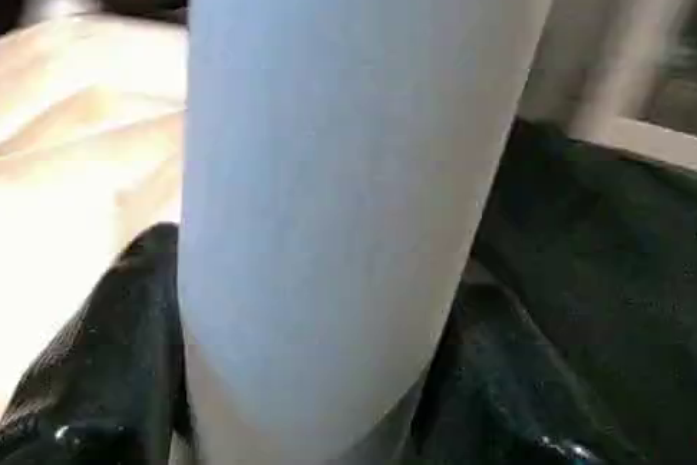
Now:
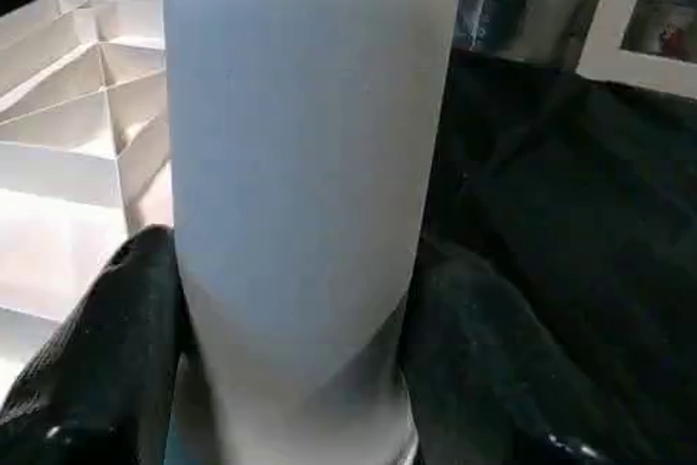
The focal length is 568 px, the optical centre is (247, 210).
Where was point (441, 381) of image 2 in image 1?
on the gripper
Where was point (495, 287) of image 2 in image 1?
on the gripper
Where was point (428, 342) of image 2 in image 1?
on the gripper
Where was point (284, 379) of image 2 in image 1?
moved
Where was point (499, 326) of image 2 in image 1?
on the gripper
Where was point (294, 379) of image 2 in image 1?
moved
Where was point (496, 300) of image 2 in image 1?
on the gripper
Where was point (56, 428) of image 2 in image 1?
on the gripper
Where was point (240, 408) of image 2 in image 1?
moved
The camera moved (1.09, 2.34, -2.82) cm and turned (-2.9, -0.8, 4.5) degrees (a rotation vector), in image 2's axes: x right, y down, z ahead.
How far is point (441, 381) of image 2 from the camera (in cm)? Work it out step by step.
In image 1: it moves with the camera, so can't triangulate
Depth ≈ 6.5 cm
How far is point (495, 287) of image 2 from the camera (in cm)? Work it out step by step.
In image 1: it moves with the camera, so can't triangulate
Depth ≈ 6.6 cm
